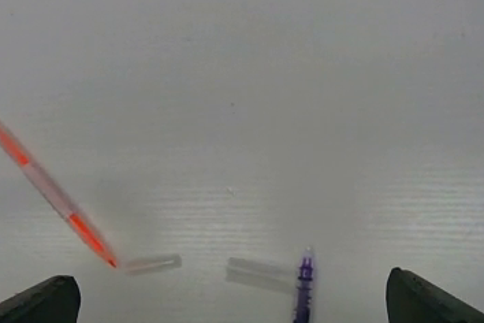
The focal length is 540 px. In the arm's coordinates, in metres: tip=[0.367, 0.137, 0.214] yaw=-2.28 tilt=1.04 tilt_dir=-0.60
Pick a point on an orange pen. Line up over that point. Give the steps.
Orange pen: pixel (63, 204)
Spot straight below the gripper: (299, 293)
Gap right in the image ≈ -0.156 m
Gap up in the image ≈ 0.059 m
Image right, in the arm's axes = (cos(yaw), sin(yaw)) = (cos(-2.28), sin(-2.28)) = (-0.651, -0.759)
Image up, in the arm's axes = (-sin(yaw), cos(yaw)) = (0.759, -0.651)
Move = gap right · image right + gap up · image up = -0.156 · (-0.651, -0.759) + 0.059 · (0.759, -0.651) = (0.146, 0.080) m
Goal = tip + move = (0.367, 0.137) + (0.146, 0.080) = (0.513, 0.217) m
Length of the move = √(0.146² + 0.080²) = 0.166 m
Lined up already (within 0.02 m)? 0.166 ≥ 0.02, so no
